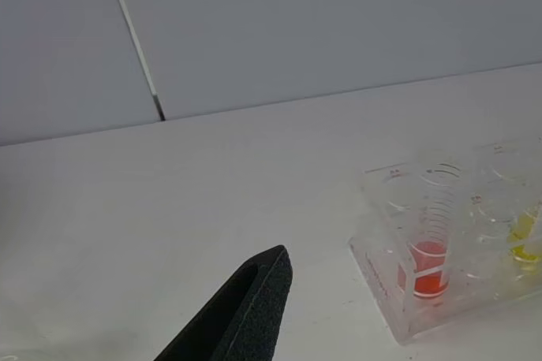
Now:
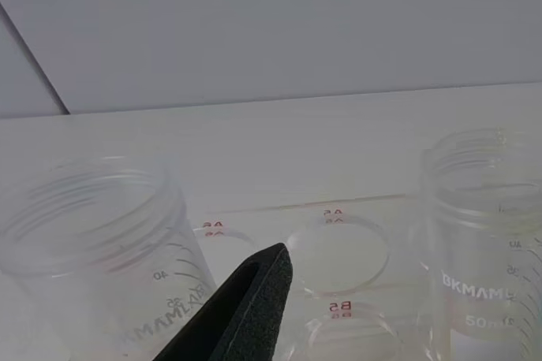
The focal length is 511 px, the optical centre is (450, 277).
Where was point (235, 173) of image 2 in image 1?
[307, 147]
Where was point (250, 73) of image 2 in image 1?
[293, 80]
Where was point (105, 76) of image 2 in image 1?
[194, 91]
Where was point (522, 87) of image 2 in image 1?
[463, 74]
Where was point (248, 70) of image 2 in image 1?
[292, 78]
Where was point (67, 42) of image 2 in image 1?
[174, 69]
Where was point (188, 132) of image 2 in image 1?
[259, 125]
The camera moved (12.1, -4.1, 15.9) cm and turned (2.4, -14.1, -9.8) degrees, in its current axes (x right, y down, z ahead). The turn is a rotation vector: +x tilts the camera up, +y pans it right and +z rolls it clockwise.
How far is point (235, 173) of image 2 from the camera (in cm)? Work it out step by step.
Same point in image 1: (307, 147)
Lens distortion: small
Without the rotation = (307, 147) rotated by (-2.4, 14.1, 9.8) degrees = (458, 162)
Disparity in x = 458 - 235 = 223 px
Pixels from centre = 458 - 450 = 8 px
Depth = (focal length × move right - pixels from centre × move ahead) / disparity = (511 × 12.1 - 8 × 15.9) / 223 = (6183.1 - 127.2) / 223 = 6055.9 / 223 = 27.2 cm
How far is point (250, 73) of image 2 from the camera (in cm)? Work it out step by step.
Same point in image 1: (293, 80)
Lens distortion: small
Without the rotation = (293, 80) rotated by (-2.4, 14.1, 9.8) degrees = (456, 99)
Disparity in x = 456 - 250 = 206 px
Pixels from centre = 456 - 450 = 6 px
Depth = (focal length × move right - pixels from centre × move ahead) / disparity = (511 × 12.1 - 6 × 15.9) / 206 = (6183.1 - 95.4) / 206 = 6087.7 / 206 = 29.6 cm
